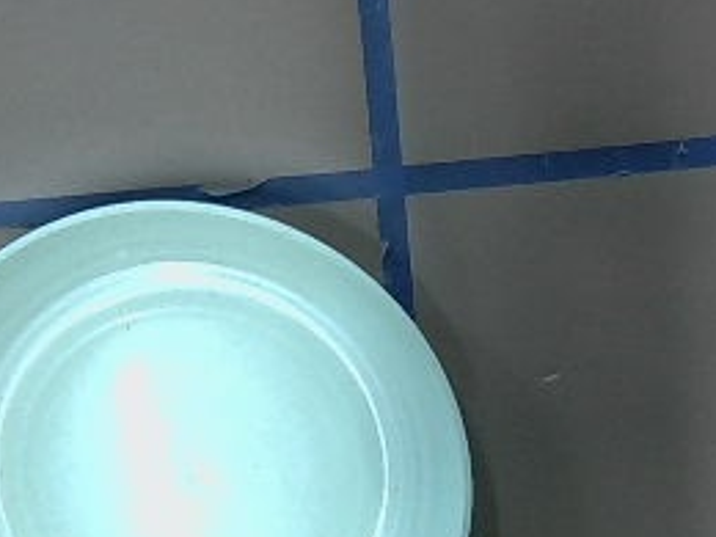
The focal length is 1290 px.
Query: So is the surface at 505,298 further from the camera than 0.21m, would you say? Write 1 for yes and 0 for no.
Result: 1
Query: For the log: distance between the surface at 238,301 and the surface at 604,345? Roughly is fine. Answer in a sentence.
Result: The distance is about 0.13m.
Query: The surface at 95,309 is how far from the surface at 384,502? Roughly is fine. Tell me briefly.
Result: Roughly 0.12m in a straight line.
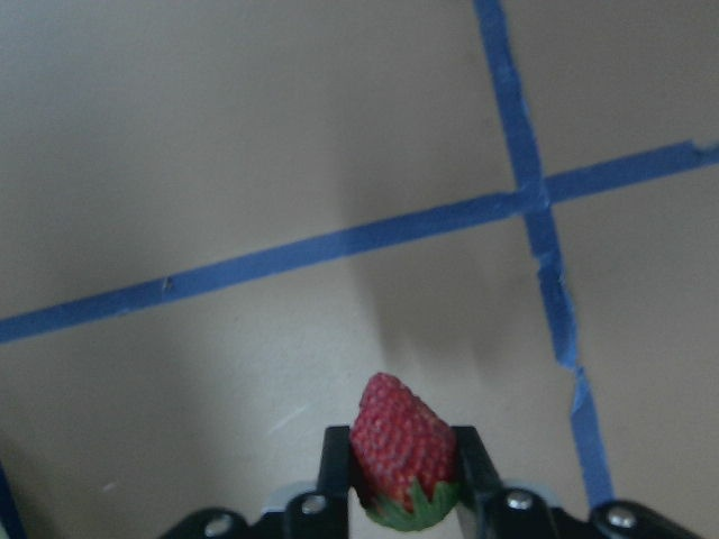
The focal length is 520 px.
Query: So is the surface at 291,347 further from the camera than 0.43m, would you say? Write 1 for yes and 0 for no.
Result: 0
Query: For the log: distance between the surface at 291,347 and the surface at 291,208? Roughly is fine. Answer in a sentence.
Result: The distance is about 0.05m.
Query: The surface at 427,310 is how far from the surface at 492,200? Roughly is fine. Tell me briefly.
Result: Roughly 0.05m in a straight line.
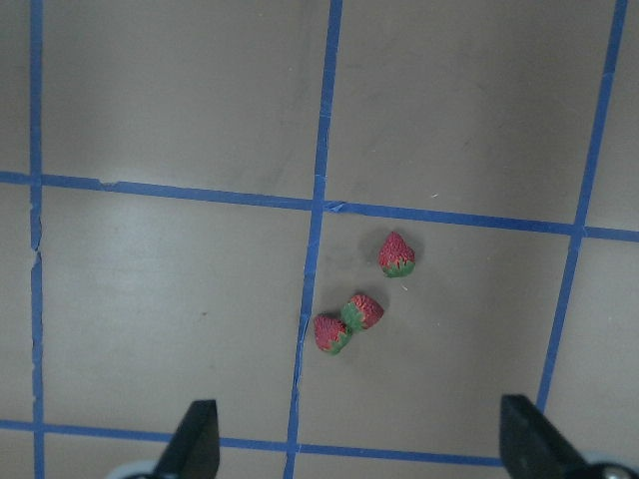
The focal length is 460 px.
Query: So is the surface at 560,420 further from the camera than 0.2m, would you say? Write 1 for yes and 0 for no.
Result: 1
Query: For the log: distance between the surface at 322,92 and the surface at 240,303? Roughly is fine. Answer in a sentence.
Result: The distance is about 0.20m.
Query: The surface at 52,266 is how far from the surface at 313,215? Roughly is fine. Tell me briefly.
Result: Roughly 0.24m in a straight line.
